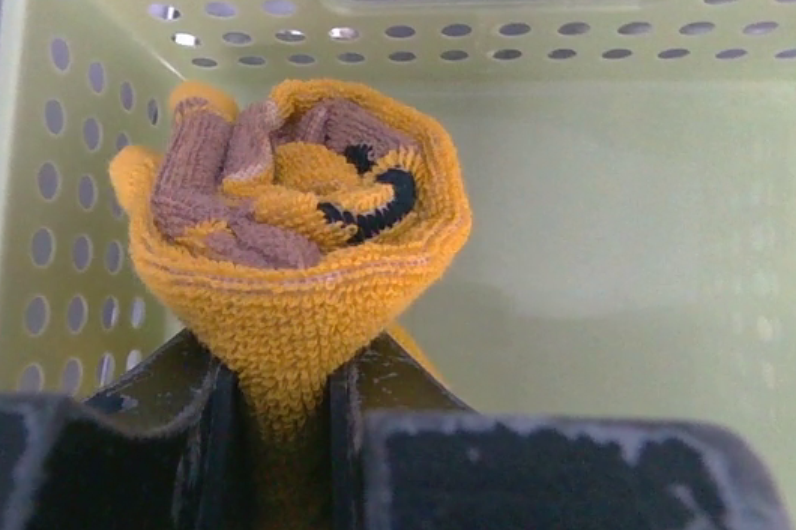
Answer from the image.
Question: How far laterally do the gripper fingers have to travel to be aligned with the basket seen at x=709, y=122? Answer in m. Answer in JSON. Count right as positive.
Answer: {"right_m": 0.113}

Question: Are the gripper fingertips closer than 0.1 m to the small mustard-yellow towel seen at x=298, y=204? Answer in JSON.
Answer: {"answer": true}

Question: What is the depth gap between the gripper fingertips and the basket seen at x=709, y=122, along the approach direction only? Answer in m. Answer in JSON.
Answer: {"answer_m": 0.055}

